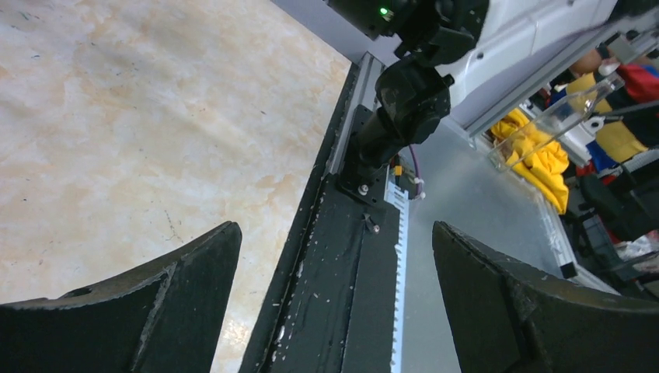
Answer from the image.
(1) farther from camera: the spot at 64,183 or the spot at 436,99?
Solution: The spot at 436,99
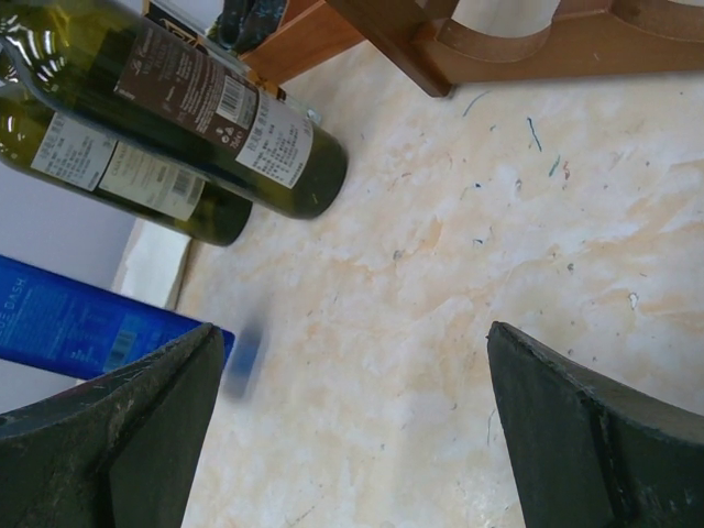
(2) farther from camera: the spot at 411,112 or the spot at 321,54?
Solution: The spot at 321,54
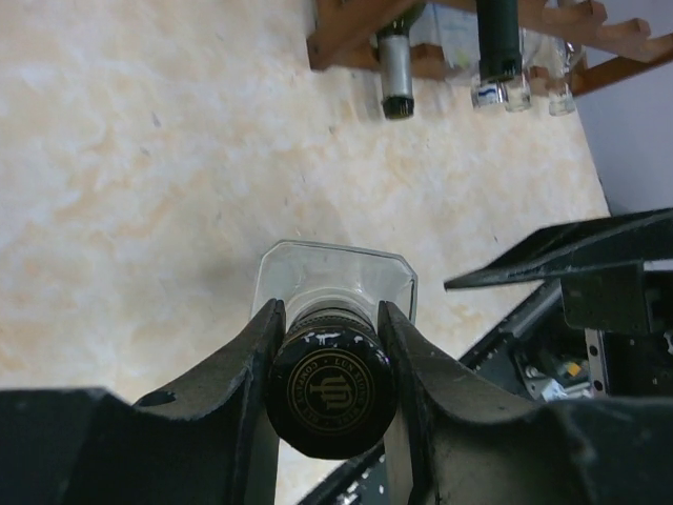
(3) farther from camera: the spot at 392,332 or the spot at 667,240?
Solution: The spot at 667,240
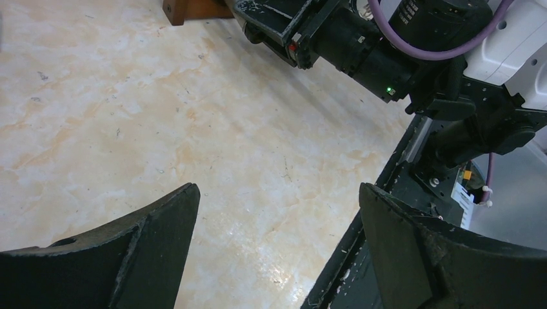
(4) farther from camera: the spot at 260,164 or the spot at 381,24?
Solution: The spot at 260,164
